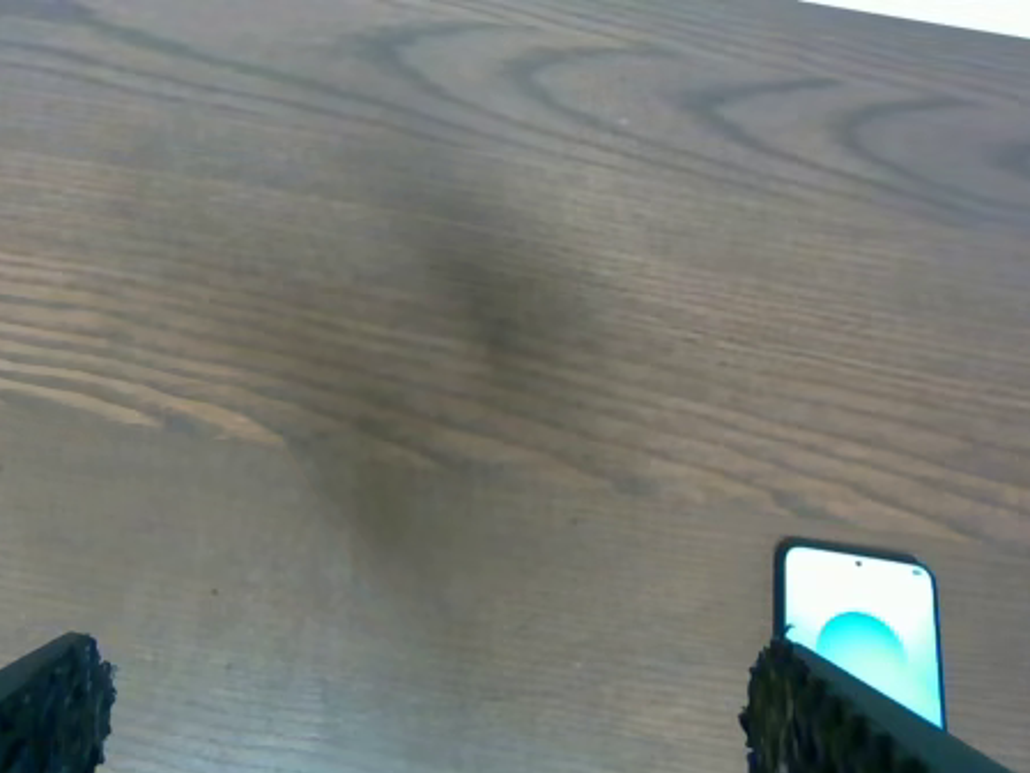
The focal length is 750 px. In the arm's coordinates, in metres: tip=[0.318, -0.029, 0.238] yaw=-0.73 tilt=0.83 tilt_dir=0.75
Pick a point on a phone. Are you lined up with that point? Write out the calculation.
Phone: pixel (856, 606)
Where the gripper would land, going straight down: (375, 695)
Error right in the image ≈ 0.223 m
Error up in the image ≈ 0.040 m
Image right, in the arm's axes = (cos(yaw), sin(yaw)) = (cos(-0.73), sin(-0.73)) = (0.745, -0.667)
Image up, in the arm's axes = (-sin(yaw), cos(yaw)) = (0.667, 0.745)
Move = error right × image right + error up × image up = 0.223 × (0.745, -0.667) + 0.040 × (0.667, 0.745) = (0.193, -0.119) m
Target = tip + move = (0.318, -0.029) + (0.193, -0.119) = (0.511, -0.148) m
Length of the move = √(0.193² + (-0.119)²) = 0.227 m
Lined up (within 0.02 m)? 0.227 ≥ 0.02, so no
